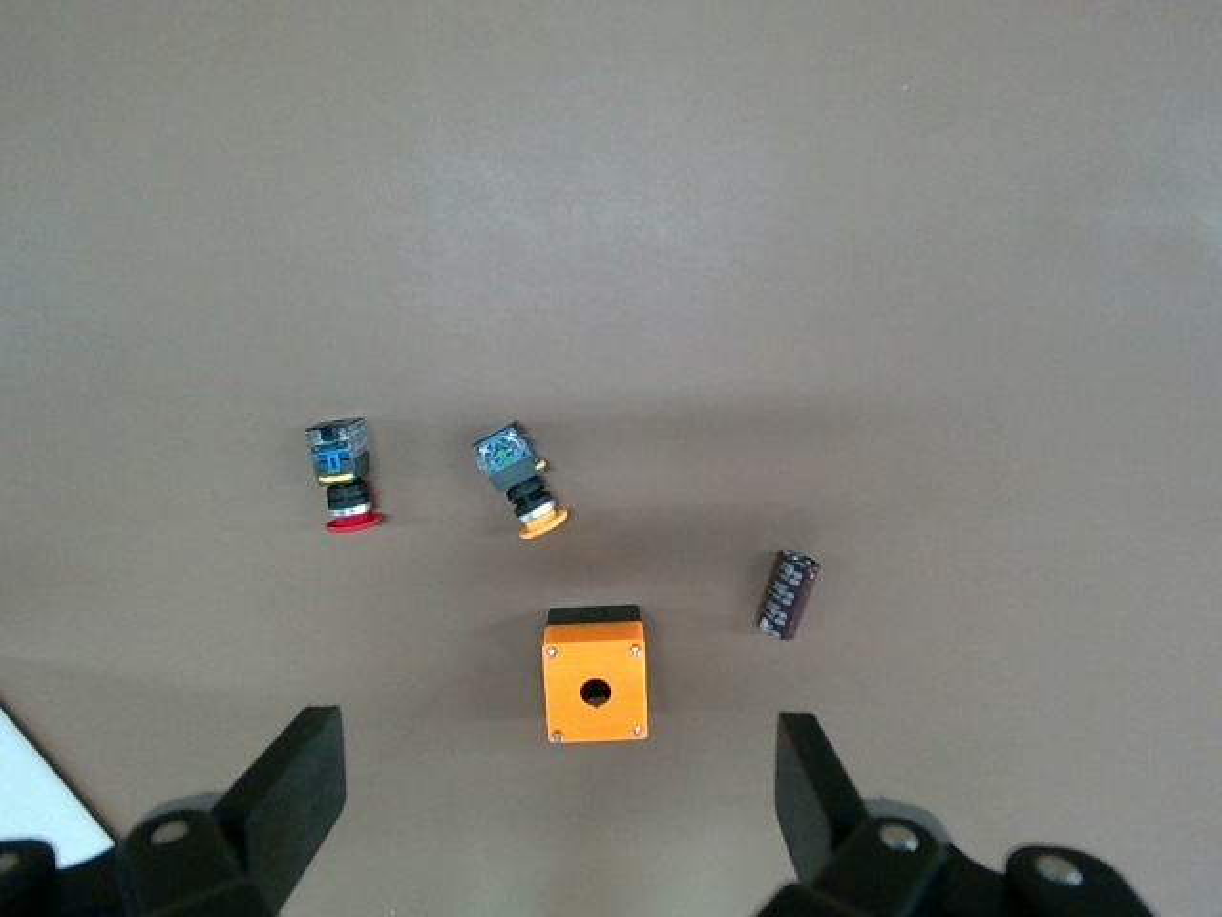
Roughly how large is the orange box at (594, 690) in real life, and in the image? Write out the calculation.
Real size ≈ 9.5 cm
Edge pixels: (593, 608), (596, 740)
Apparent size = √((596 − 593)² + (740 − 608)²) = 132 px
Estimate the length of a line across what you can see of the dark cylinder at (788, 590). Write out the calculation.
Real size ≈ 6.7 cm
Edge pixels: (773, 637), (800, 554)
Apparent size = √((800 − 773)² + (637 − 554)²) = 87 px
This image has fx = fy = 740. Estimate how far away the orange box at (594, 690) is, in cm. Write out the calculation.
Depth = focal length × real size ÷ apparent size = 740 × 9.5 ÷ 132 = 53.3 cm
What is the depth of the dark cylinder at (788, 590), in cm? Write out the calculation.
Depth = focal length × real size ÷ apparent size = 740 × 6.7 ÷ 87 = 57.0 cm
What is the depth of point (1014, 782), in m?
0.622
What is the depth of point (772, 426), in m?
0.548
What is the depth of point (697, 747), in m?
0.606
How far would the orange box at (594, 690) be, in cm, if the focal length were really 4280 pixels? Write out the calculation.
Depth = focal length × real size ÷ apparent size = 4280 × 9.5 ÷ 132 = 308.0 cm
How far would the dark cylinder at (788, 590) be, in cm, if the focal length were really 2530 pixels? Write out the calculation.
Depth = focal length × real size ÷ apparent size = 2530 × 6.7 ÷ 87 = 194.8 cm
